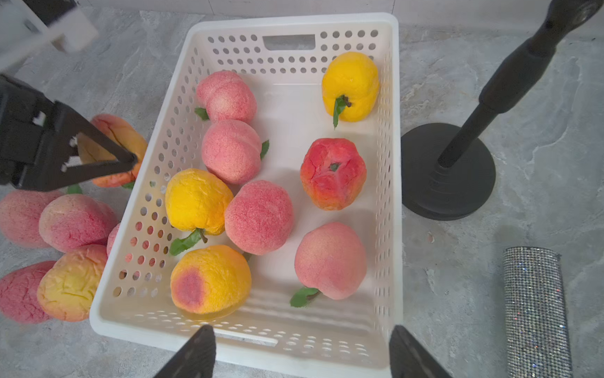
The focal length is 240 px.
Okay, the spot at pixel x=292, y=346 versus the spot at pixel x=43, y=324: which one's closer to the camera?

the spot at pixel x=292, y=346

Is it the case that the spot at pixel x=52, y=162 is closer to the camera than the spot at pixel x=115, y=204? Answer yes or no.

yes

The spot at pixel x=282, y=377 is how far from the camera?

approx. 23.1 cm

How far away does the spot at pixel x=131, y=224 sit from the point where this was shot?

approx. 22.6 cm

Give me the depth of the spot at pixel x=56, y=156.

approx. 19.5 cm

